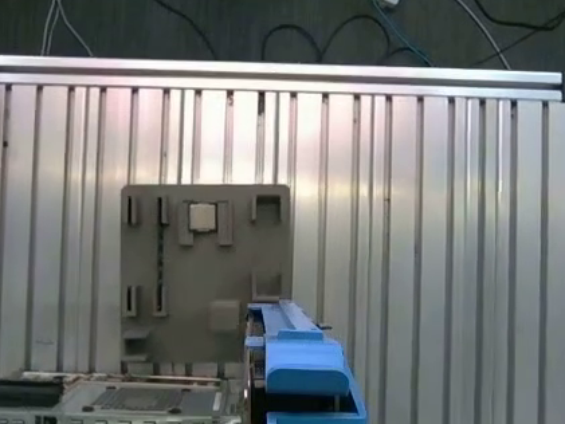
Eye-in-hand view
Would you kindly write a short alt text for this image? Workbench of ridged metal seen from above, with a grey fixture and a blue tool.
Which is at a greater distance from the camera, point [53, 62] or point [27, 32]? Point [27, 32]
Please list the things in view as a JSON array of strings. ["grey fixture", "small silvery square part", "blue gripper-like piece", "ridged metal surface", "cables", "circuit-board-like item"]
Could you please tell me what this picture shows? A grey fixture holding a small silvery square part sits on a ridged metal surface, with a blue gripper-like piece and part of a circuit-board-like item at the bottom edge and loose cables at the top.
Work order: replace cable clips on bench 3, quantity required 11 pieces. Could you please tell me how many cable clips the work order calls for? 11 pieces
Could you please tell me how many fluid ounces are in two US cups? Two US cups hold 16 US fluid ounces.
how far is it point [503, 235] to the grey fixture tray at [206, 266]
No need to be exact. About 15 in
How far away does the grey fixture tray at [206, 266] sit from the point where this was shot? No need to be exact. About 25 in
